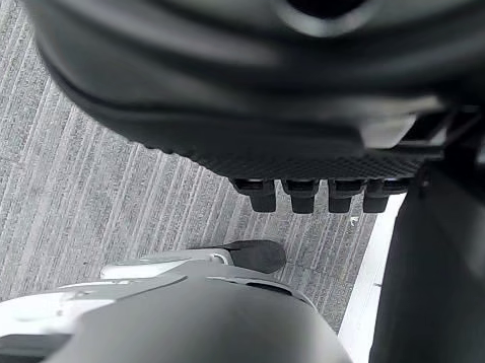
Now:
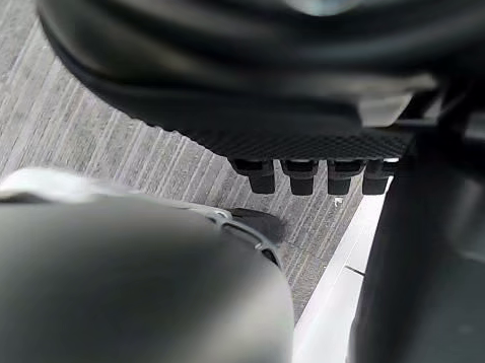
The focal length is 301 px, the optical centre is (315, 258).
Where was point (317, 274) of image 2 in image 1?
[344, 297]
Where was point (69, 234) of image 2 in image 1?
hidden
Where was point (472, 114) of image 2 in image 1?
on the gripper
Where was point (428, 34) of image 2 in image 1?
on the gripper
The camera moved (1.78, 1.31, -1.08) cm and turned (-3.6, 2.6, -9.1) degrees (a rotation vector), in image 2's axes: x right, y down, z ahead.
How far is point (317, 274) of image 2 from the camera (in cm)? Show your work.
Same point in image 1: (344, 297)
Lens distortion: small
Without the rotation = (344, 297) rotated by (3.6, -2.6, 9.1) degrees = (325, 281)
Parallax in x = 325 - 317 = 8 px, too small to triangulate
Depth ~ 63.8 cm
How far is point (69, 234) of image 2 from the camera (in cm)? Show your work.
Same point in image 1: hidden, so can't triangulate
Depth ~ 15.8 cm
